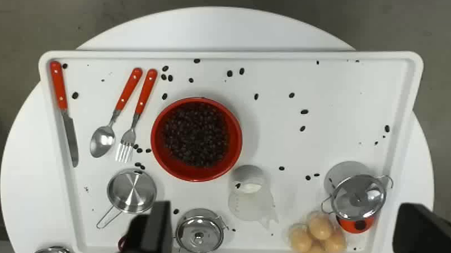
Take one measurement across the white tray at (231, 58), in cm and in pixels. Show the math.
Real size ≈ 66.4 cm
Edges: (56, 156), (403, 157)
Size in pixels = √((403 − 56)² + (157 − 156)²) = 347 px
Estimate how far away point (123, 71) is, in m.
0.736
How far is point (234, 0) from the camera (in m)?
1.473
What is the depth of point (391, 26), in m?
1.508
